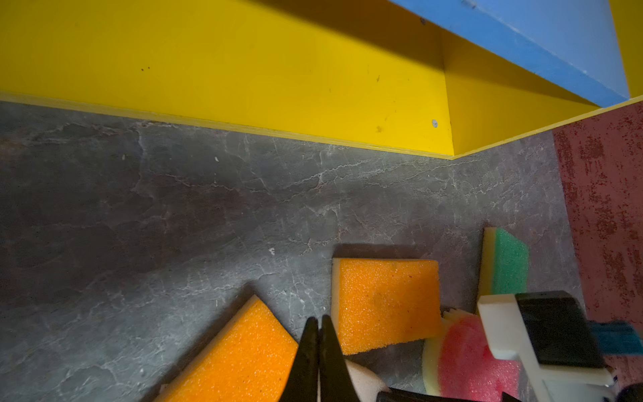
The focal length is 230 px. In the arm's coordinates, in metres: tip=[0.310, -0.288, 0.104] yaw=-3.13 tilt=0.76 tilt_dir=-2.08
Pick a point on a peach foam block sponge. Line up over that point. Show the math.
Peach foam block sponge: at (239, 370)
Going straight down, the gripper lands at: (265, 289)
Gap right in the picture ≈ -0.019 m
Gap up in the picture ≈ -0.043 m
Picture right, in the arm's axes = (cos(yaw), sin(yaw)) = (cos(-3.13), sin(-3.13)) = (-1.000, -0.012)
Picture up, in the arm's axes = (-sin(yaw), cos(yaw)) = (0.012, -1.000)
Move = gap right × picture right + gap up × picture up = -0.019 × (-1.000, -0.012) + (-0.043) × (0.012, -1.000) = (0.018, 0.043) m
New position = tip + move = (0.310, -0.288) + (0.018, 0.043) = (0.328, -0.245) m
Distance to move = √(0.018² + 0.043²) = 0.047 m
Already lined up (within 0.02 m)? 0.047 ≥ 0.02, so no
